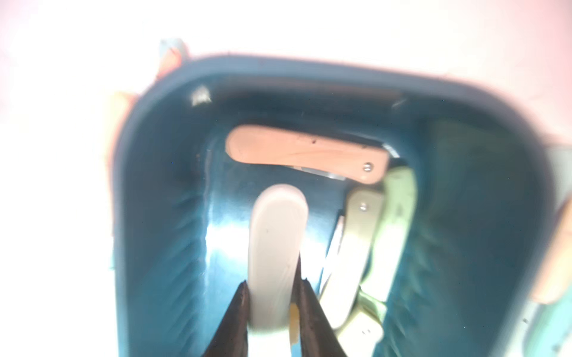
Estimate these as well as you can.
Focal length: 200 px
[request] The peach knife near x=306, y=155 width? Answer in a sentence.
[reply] The breadth of the peach knife near x=306, y=155 is about 2.0cm.
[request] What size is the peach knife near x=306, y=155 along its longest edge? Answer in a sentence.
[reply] From one end to the other, the peach knife near x=306, y=155 is roughly 10.2cm.
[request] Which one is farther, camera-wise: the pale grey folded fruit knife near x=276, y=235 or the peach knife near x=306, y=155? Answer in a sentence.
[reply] Of the pair the pale grey folded fruit knife near x=276, y=235 and the peach knife near x=306, y=155, the one farther out is the peach knife.
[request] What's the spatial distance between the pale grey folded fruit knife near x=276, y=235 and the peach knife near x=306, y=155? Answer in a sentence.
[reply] The distance of the pale grey folded fruit knife near x=276, y=235 from the peach knife near x=306, y=155 is about 6.2cm.
